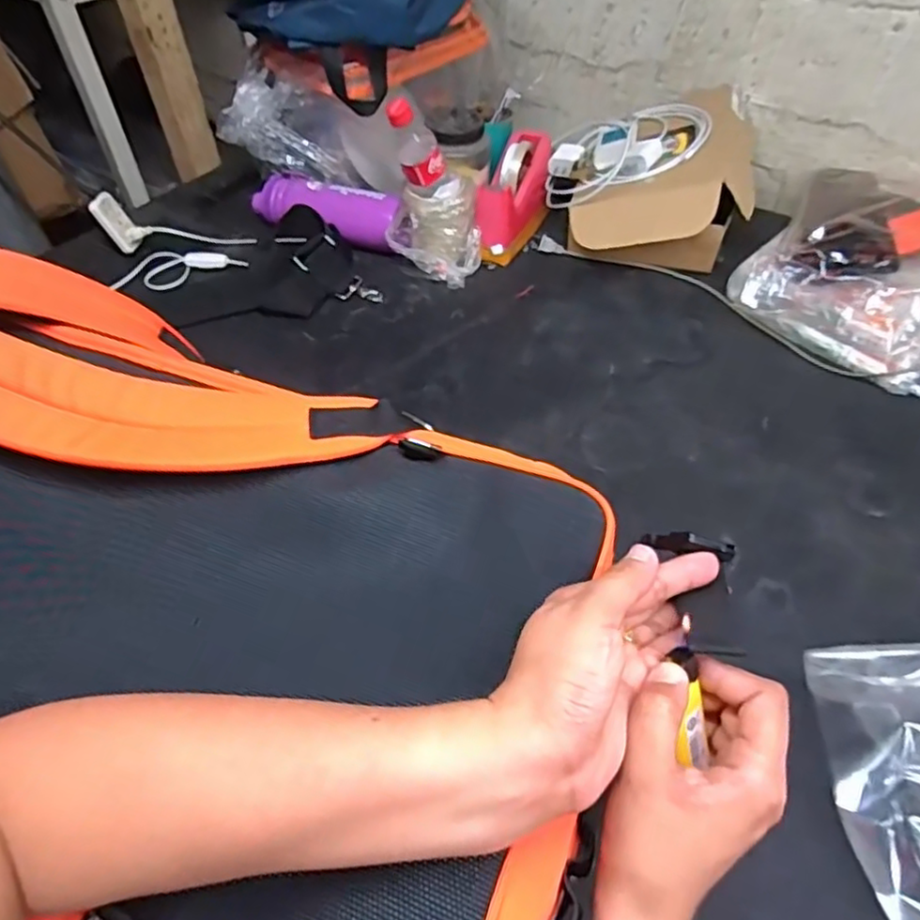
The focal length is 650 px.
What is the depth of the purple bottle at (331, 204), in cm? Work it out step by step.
Edge pixels: (253, 195), (392, 223)
Actual size ≈ 20.9 cm
Size in pixels = sqrt((392 - 253)^2 + (223 - 195)^2) = 142 px
Depth = focal length * actual size / size in pixels = 650 * 20.9 / 142 = 95.7 cm
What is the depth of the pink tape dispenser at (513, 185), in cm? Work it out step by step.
Edge pixels: (549, 137), (481, 244)
Actual size ≈ 18.6 cm
Size in pixels = sqrt((549 - 481)^2 + (244 - 137)^2) = 127 px
Depth = focal length * actual size / size in pixels = 650 * 18.6 / 127 = 95.2 cm
